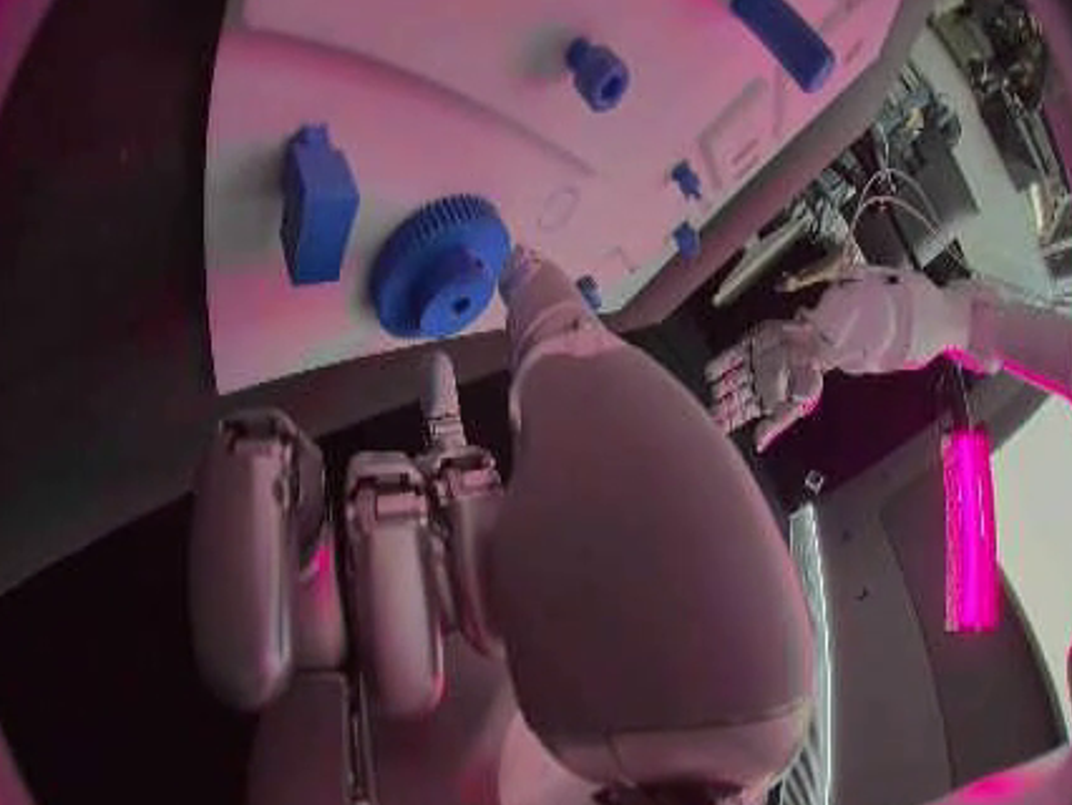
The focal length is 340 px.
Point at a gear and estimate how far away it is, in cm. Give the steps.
Pixel: (441, 267)
Edge pixels: (381, 328), (499, 211)
Span in the image = sqrt((499 - 381)^2 + (328 - 211)^2) = 166 px
Actual span ≈ 5.9 cm
Depth = focal length * actual span / span in the image = 340 * 5.9 / 166 = 12.1 cm
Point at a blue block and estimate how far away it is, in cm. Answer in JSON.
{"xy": [318, 199], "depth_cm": 5.6}
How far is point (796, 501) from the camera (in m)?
2.288
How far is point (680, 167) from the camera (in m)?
0.186
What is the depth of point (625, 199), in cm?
19.1
